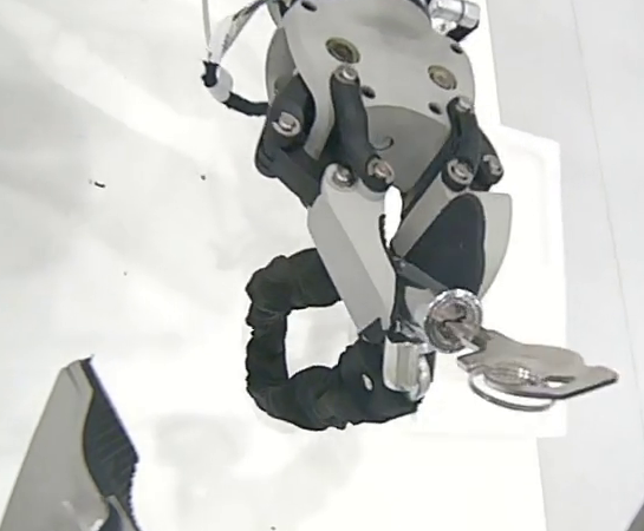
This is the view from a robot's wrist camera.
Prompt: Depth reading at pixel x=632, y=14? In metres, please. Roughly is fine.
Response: approx. 1.62 m

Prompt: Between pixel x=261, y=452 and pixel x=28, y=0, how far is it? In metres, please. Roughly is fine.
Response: approx. 0.43 m

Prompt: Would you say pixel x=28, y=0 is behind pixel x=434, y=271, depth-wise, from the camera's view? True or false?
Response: true

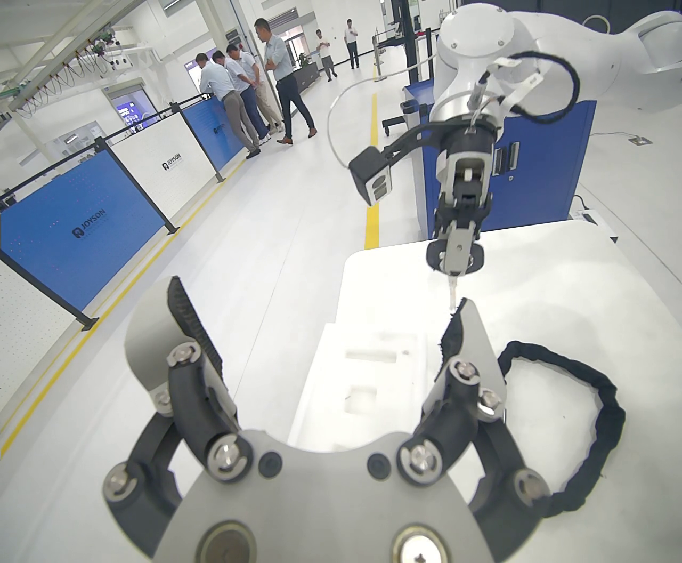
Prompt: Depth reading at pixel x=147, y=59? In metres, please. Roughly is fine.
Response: approx. 4.96 m

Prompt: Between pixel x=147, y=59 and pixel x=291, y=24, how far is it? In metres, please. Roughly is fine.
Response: approx. 3.23 m

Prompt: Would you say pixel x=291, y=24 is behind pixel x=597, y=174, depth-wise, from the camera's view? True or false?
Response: true

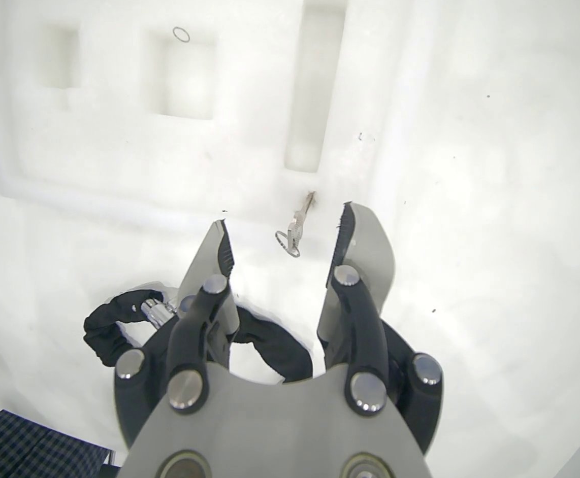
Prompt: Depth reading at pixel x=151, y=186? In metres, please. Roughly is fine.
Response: approx. 0.17 m

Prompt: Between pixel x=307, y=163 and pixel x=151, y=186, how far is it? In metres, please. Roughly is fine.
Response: approx. 0.11 m

